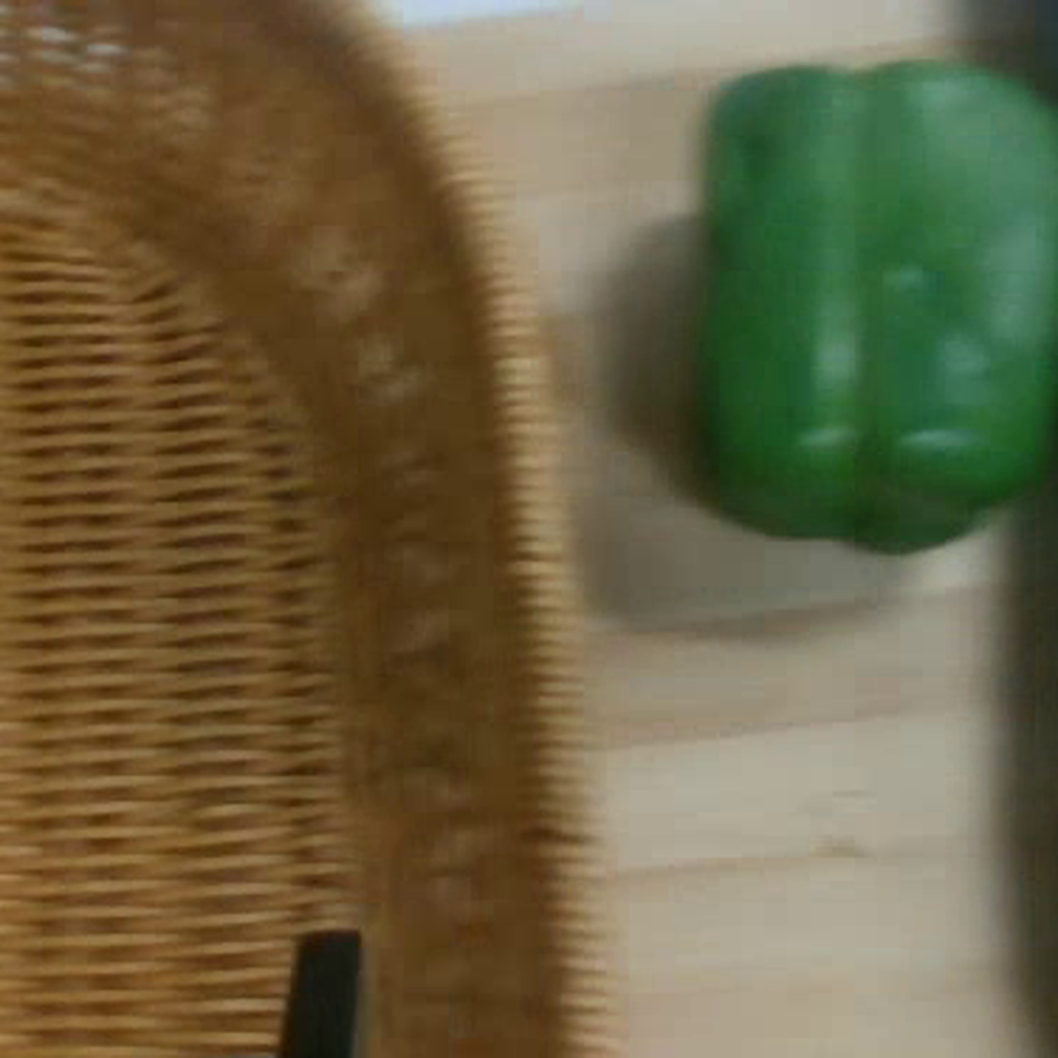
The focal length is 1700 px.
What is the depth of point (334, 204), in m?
0.320
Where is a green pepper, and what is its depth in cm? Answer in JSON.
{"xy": [895, 204], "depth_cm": 28.7}
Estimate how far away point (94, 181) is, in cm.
35.8
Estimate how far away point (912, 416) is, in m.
0.284
